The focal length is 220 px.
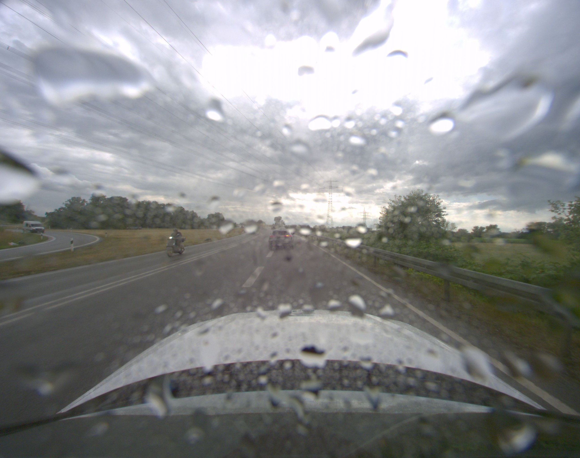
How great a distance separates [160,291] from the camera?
543 cm

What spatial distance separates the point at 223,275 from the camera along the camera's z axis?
7.27 meters

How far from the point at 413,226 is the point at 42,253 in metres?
26.4

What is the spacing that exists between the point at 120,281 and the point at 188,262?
3493mm

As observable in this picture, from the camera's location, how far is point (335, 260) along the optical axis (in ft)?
32.9

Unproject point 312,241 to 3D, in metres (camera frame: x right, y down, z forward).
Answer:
(2.00, 1.52, 23.44)

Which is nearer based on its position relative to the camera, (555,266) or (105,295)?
(105,295)

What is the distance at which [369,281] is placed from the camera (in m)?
6.09

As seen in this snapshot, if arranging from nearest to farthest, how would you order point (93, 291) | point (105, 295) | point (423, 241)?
1. point (105, 295)
2. point (93, 291)
3. point (423, 241)

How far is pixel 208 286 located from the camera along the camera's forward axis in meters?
5.90

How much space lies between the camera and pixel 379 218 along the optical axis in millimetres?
15978

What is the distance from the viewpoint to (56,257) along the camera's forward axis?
14.2 meters

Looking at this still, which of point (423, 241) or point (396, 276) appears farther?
point (423, 241)

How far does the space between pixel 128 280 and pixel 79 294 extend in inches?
56.3

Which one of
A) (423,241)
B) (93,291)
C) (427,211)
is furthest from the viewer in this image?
(427,211)

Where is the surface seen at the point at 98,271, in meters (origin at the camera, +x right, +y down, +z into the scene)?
(-7.67, 1.69, 8.51)

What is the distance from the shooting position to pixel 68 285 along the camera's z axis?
21.0 ft

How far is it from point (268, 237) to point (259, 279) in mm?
7653

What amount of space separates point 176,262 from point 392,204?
14792 millimetres

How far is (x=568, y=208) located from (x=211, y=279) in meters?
11.4

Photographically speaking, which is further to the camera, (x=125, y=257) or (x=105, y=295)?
(x=125, y=257)

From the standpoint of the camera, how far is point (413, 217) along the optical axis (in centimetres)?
1422

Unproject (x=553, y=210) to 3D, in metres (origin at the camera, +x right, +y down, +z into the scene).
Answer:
(8.46, -0.54, 7.09)
